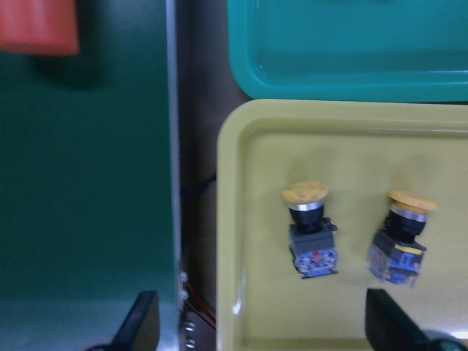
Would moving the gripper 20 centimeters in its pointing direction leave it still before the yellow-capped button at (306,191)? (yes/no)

No.

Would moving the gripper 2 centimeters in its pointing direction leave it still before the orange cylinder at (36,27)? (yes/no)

Yes.

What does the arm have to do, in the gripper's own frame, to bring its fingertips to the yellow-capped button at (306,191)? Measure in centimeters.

The TCP reaches the yellow-capped button at (306,191) after a tool-frame translation of 4.4 centimeters to the right, 3.5 centimeters up and 11.4 centimeters forward.

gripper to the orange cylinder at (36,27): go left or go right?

From what I can see, left.

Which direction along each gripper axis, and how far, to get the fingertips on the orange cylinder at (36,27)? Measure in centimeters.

In the end effector's own frame, reaching the orange cylinder at (36,27) takes a move of 12.2 centimeters to the left, 13.8 centimeters up and 3.8 centimeters forward.

